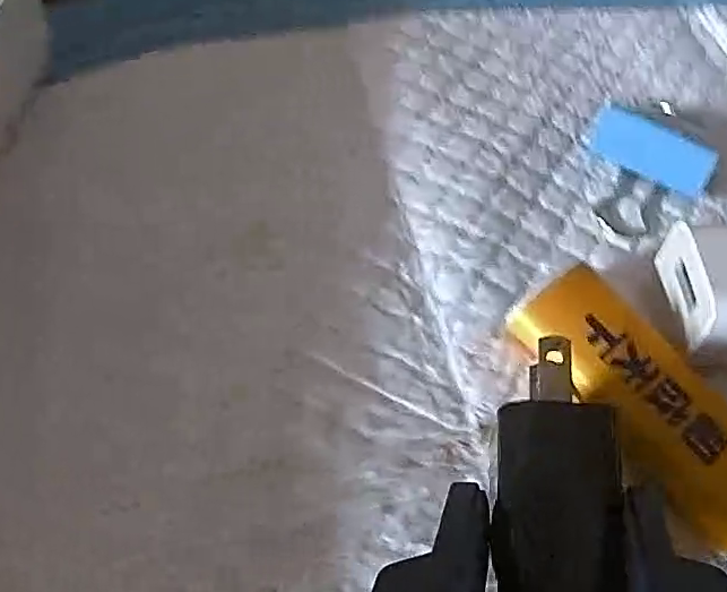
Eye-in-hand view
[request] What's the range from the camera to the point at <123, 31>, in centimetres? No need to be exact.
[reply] 20 cm
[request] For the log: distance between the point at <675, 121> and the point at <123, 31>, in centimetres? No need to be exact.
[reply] 17 cm
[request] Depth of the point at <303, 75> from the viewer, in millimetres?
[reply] 190 mm
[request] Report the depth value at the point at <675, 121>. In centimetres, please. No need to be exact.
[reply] 18 cm
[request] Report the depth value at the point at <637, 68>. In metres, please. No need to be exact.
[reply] 0.20 m
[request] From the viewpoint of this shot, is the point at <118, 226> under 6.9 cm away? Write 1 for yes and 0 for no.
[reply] 0
